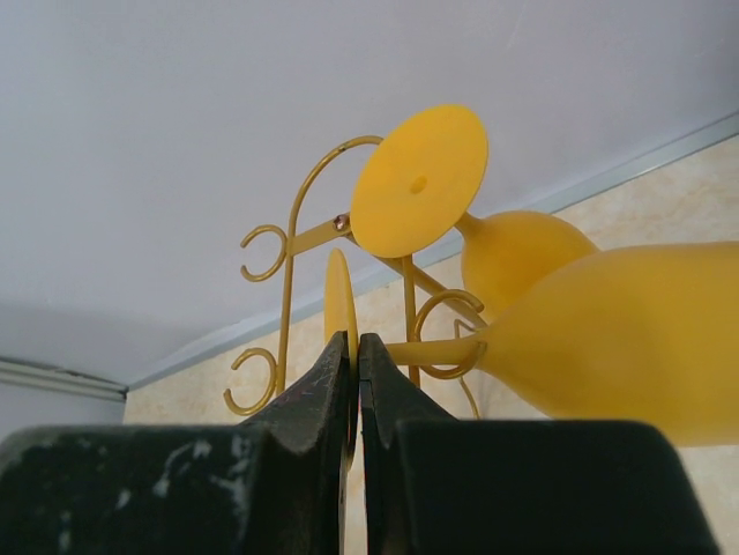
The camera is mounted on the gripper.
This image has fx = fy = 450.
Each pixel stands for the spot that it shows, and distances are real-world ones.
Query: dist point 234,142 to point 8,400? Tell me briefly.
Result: Roughly 73.4 cm.
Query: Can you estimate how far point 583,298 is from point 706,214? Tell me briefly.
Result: Close to 38.9 cm.
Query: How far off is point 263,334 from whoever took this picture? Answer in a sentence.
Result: I'd estimate 75.7 cm.
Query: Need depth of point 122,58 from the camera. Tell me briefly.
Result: 36.8 cm.
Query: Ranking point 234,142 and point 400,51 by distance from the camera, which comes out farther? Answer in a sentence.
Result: Point 234,142 is more distant.
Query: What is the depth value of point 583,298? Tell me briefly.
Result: Roughly 15.7 cm from the viewpoint.
